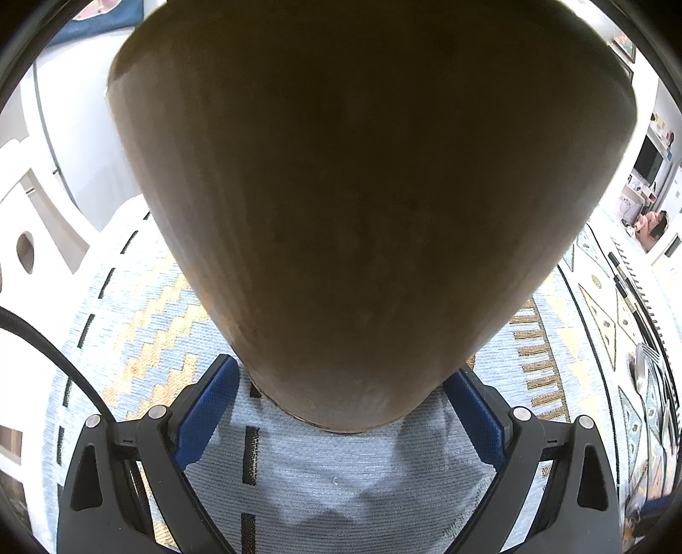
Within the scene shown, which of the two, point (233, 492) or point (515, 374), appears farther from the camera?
point (515, 374)

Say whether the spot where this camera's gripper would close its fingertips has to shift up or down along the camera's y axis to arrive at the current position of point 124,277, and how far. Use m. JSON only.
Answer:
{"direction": "up", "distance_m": 0.040}

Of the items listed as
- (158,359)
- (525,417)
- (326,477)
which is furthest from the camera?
(158,359)

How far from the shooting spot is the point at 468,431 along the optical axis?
0.081 m

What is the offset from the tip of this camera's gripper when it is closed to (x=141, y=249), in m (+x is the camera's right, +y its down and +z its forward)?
(-0.145, -0.060, 0.022)

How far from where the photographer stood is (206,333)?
0.121 m

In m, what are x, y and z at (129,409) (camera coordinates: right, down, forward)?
(-0.105, 0.063, 0.089)

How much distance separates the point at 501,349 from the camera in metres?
0.122

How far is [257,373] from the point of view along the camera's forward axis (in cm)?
7.7

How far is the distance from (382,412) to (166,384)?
0.102 meters

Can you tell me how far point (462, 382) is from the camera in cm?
9.1

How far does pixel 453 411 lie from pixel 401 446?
1.16 inches

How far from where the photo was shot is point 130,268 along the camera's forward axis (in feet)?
0.465

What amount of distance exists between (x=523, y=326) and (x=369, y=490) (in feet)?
0.415

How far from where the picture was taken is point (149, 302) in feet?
0.421

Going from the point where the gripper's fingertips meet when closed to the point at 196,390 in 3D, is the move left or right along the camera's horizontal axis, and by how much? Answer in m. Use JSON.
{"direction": "left", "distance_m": 0.050}

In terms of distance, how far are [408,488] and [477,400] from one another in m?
0.047

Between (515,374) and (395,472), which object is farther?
(515,374)

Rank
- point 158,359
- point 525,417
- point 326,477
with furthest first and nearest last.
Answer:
point 158,359 > point 326,477 > point 525,417

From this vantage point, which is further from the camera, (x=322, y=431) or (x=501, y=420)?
(x=322, y=431)

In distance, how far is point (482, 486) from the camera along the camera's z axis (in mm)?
78

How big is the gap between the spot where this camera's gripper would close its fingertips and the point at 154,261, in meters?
0.135

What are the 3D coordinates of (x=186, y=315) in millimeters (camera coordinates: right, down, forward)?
(-83, 17, 127)

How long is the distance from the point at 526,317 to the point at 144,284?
24.5cm

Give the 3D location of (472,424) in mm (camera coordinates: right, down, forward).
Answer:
(51, 53, 79)

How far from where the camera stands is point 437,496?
78mm

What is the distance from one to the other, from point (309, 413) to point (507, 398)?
3.92 inches
